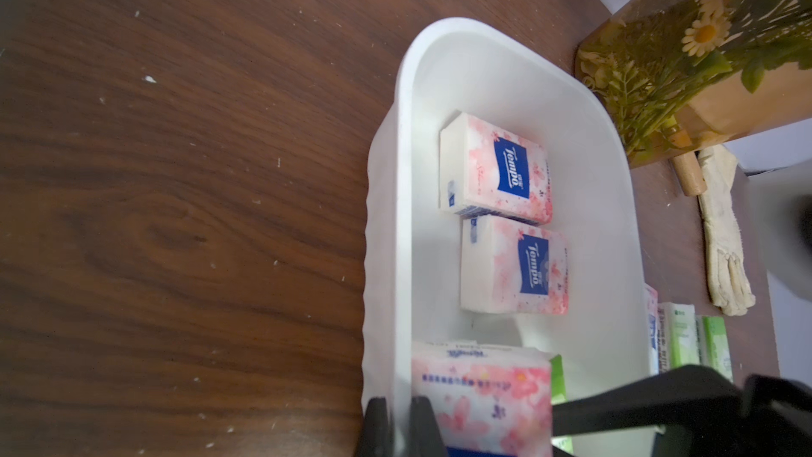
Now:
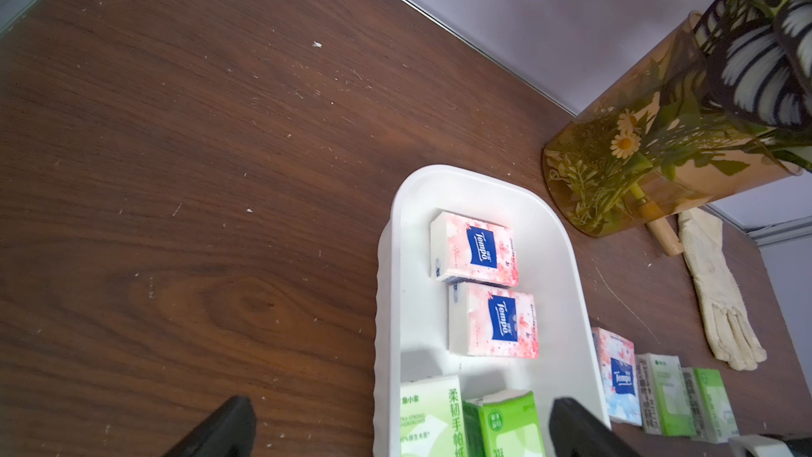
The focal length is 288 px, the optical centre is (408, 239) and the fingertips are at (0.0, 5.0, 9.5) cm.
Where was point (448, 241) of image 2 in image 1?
[470, 156]
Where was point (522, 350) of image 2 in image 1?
[552, 305]
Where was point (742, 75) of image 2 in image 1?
out of view
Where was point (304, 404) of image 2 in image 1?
[263, 383]
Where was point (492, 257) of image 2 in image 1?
[525, 183]
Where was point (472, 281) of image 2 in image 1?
[497, 214]
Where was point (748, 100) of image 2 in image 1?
out of view
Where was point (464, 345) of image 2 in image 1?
[485, 300]
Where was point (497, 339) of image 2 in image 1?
[525, 292]
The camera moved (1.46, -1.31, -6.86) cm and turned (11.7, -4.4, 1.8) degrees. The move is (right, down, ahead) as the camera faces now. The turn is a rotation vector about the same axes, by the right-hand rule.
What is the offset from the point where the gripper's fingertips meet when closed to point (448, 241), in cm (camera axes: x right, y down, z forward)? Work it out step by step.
In image 1: (470, 156)
Lens distortion: small
Without the rotation = (470, 156) rotated by (-11.7, 4.4, -1.8) degrees = (489, 214)
Shift in x = 489 - 448 = 41 px
Pixels from centre = 489 - 408 = 81 px
Depth = (focal length * move right - pixels from centre * move ahead) / shift = (288 * 1.46 - 81 * (-6.86)) / 41 = (420.48 - (-555.66)) / 41 = 976.14 / 41 = 23.8 cm
Right of the camera = (x - centre x) * depth / focal length = (448 - 408) * 23.8 / 288 = 3.3 cm
Down from the camera = (y - centre y) * depth / focal length = (241 - 239) * 23.8 / 288 = 0.2 cm
Offset = (right, down, depth) - fingertips = (3.3, 0.2, 23.8) - (0.0, 5.0, 9.5) = (3.3, -4.8, 14.3) cm
If I closed now, would that point be between the fingertips? no
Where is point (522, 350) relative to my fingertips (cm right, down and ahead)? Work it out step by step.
In image 1: (552, 305)
Lens distortion: small
Without the rotation = (552, 305) rotated by (-11.7, 4.4, -1.8) degrees = (596, 370)
Shift in x = 596 - 522 = 74 px
Pixels from centre = 596 - 408 = 188 px
Depth = (focal length * move right - pixels from centre * move ahead) / shift = (288 * 1.46 - 188 * (-6.86)) / 74 = (420.48 - (-1289.68)) / 74 = 1710.16 / 74 = 23.1 cm
Right of the camera ~ 9.1 cm
Down from the camera ~ 8.2 cm
Offset = (right, down, depth) - fingertips = (9.1, 8.2, 23.1) - (0.0, 5.0, 9.5) = (9.1, 3.2, 13.6) cm
If I closed now, would that point be between the fingertips? no
